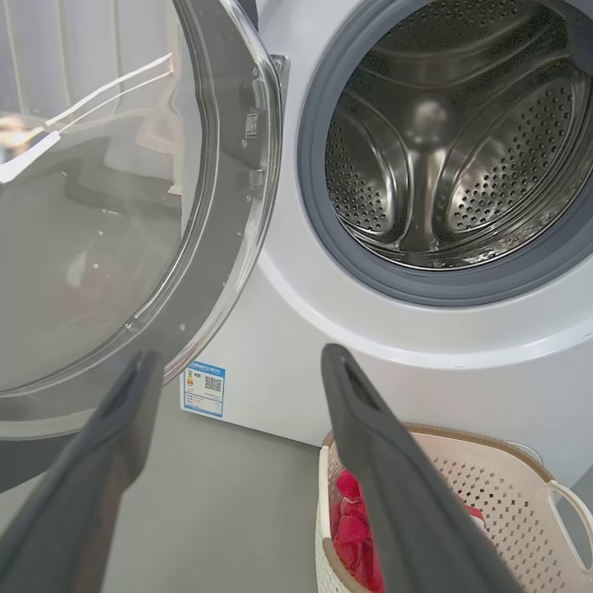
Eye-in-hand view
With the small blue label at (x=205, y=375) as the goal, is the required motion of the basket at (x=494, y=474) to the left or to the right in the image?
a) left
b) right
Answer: a
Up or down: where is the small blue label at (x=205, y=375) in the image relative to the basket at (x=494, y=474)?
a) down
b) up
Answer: b
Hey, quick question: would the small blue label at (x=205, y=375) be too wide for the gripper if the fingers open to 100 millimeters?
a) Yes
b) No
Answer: b
